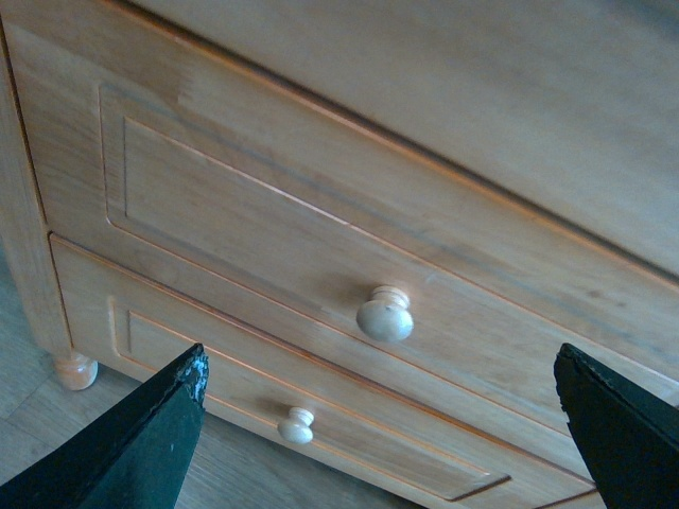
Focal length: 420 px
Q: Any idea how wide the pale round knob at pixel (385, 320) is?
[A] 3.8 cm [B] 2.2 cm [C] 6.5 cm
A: [B] 2.2 cm
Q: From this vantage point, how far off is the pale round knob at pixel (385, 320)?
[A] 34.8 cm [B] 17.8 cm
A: [B] 17.8 cm
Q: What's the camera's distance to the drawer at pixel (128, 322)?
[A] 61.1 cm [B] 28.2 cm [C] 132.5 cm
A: [B] 28.2 cm
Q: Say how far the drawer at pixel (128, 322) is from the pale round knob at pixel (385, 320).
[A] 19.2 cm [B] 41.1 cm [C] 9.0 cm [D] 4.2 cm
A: [A] 19.2 cm
